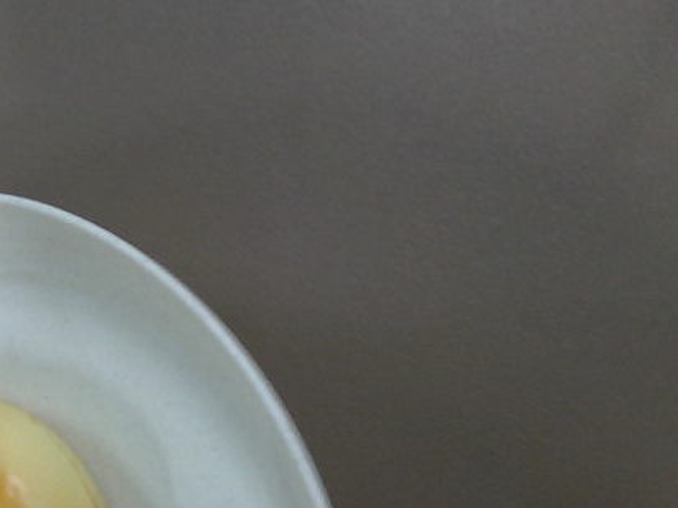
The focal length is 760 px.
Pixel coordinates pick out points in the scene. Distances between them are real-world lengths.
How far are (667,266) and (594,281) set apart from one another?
1.8 centimetres

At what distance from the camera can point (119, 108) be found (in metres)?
0.204

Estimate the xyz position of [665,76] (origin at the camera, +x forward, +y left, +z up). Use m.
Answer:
(0.194, -0.081, 0.044)

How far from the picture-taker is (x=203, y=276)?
19.9cm

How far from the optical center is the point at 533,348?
0.636ft

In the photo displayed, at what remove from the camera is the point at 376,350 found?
196mm

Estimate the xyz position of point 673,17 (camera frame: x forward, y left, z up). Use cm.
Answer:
(19.5, -8.3, 5.9)

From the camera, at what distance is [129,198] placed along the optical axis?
0.202 meters

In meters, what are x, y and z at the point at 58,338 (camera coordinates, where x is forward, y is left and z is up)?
(0.190, 0.071, -0.022)

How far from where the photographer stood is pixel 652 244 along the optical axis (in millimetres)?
193

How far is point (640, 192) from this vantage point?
0.634 ft

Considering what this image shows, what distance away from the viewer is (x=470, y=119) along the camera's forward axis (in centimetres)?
19.6

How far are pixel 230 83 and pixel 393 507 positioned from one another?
0.118 meters

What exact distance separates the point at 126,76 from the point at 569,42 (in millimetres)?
116

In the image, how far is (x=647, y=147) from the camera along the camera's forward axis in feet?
0.635

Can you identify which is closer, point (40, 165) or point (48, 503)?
point (48, 503)

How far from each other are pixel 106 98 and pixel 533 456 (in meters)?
0.145

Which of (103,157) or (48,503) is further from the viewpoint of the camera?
(103,157)

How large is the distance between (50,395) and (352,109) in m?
0.107

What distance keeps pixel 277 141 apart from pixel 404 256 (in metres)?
0.045

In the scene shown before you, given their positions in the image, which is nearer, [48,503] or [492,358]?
[48,503]
